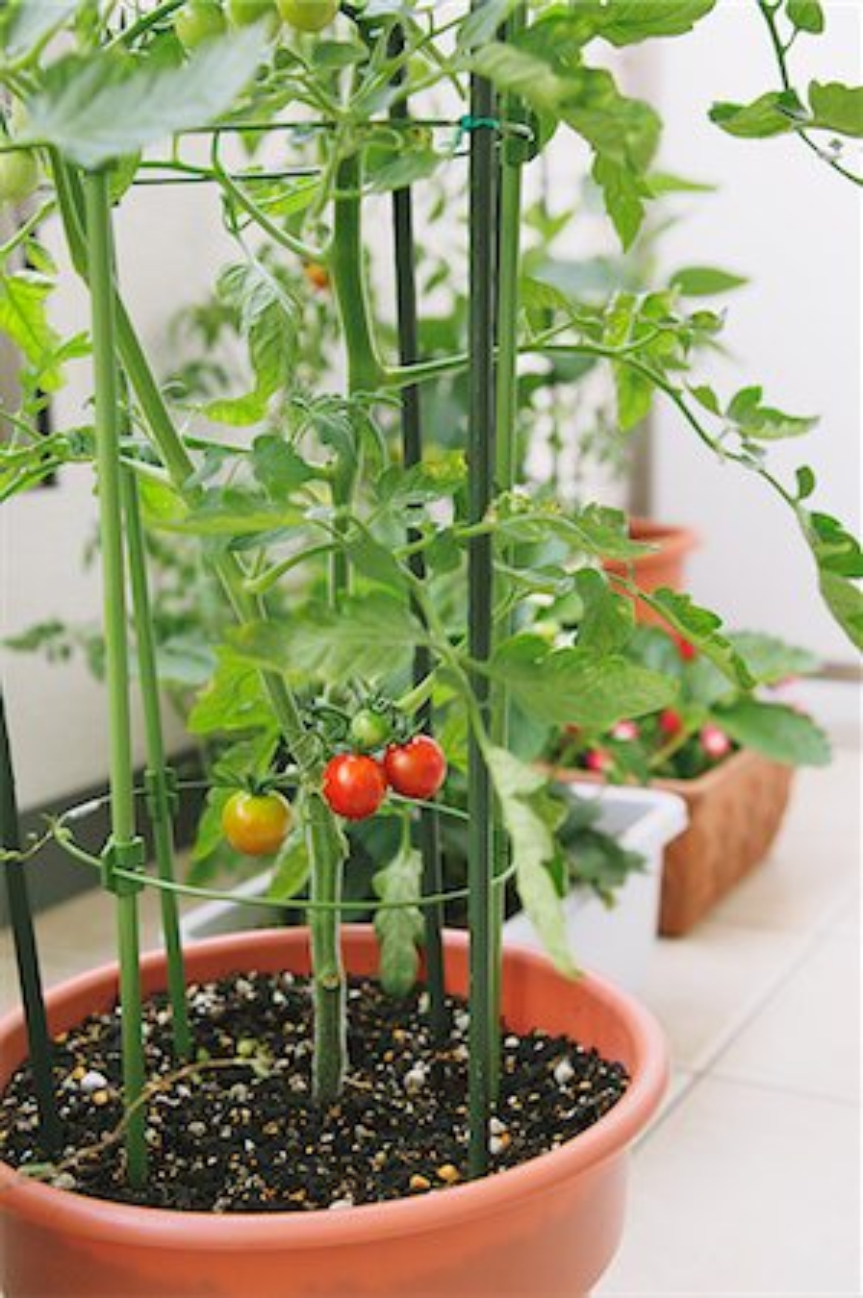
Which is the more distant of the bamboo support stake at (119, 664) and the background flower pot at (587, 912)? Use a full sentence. Depth comparison of the bamboo support stake at (119, 664) and the background flower pot at (587, 912): the farther is the background flower pot.
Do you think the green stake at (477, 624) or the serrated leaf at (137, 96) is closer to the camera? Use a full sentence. Between the green stake at (477, 624) and the serrated leaf at (137, 96), the lens is nearest to the serrated leaf.
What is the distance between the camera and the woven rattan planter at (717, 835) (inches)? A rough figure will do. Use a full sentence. The estimated depth of the woven rattan planter at (717, 835) from the camera is 82 in.
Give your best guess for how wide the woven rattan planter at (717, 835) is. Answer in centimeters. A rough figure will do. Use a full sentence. The physical width of the woven rattan planter at (717, 835) comes out to 17 cm.
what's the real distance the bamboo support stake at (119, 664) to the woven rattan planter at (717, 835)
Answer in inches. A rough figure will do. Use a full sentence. A straight line from the bamboo support stake at (119, 664) to the woven rattan planter at (717, 835) would be 38 in long.
